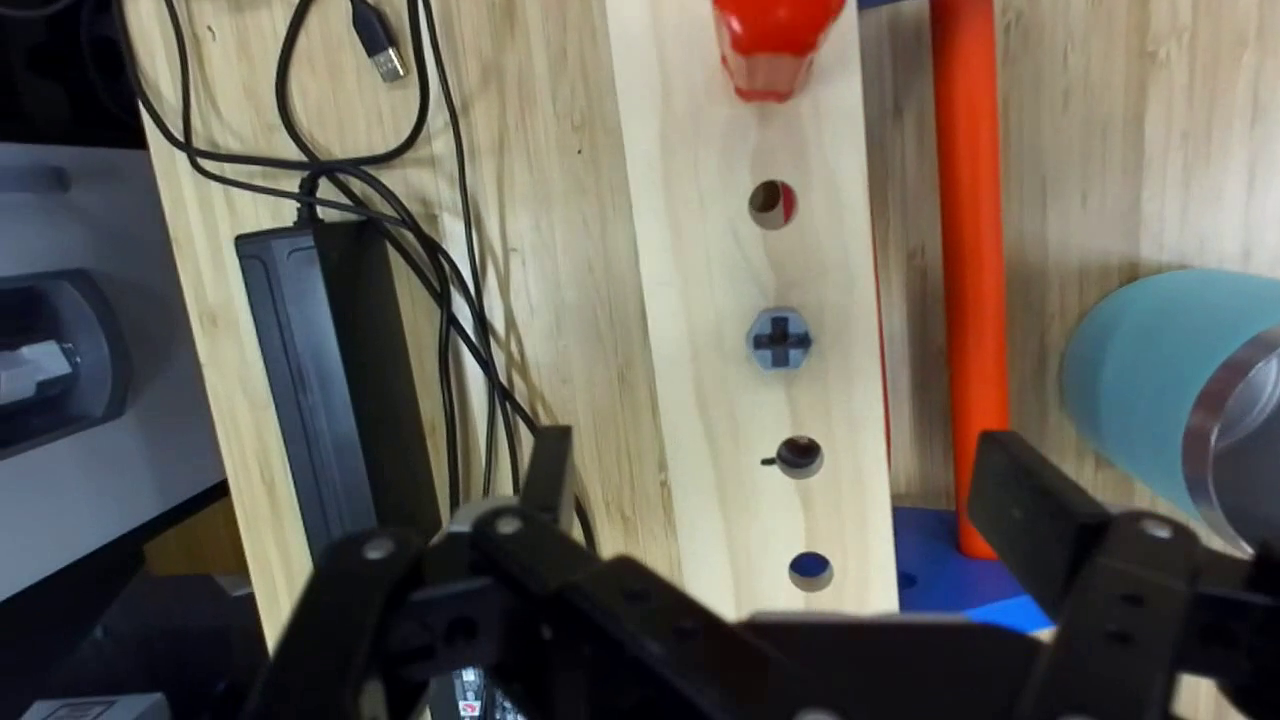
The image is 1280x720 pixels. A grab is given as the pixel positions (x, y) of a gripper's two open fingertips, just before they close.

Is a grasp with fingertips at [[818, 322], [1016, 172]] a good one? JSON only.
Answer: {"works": false, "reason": "finger_hits_object"}

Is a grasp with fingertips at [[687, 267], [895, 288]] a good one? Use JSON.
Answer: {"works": false, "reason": "slips"}

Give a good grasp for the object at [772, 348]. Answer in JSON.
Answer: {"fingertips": [[714, 337], [849, 332]]}

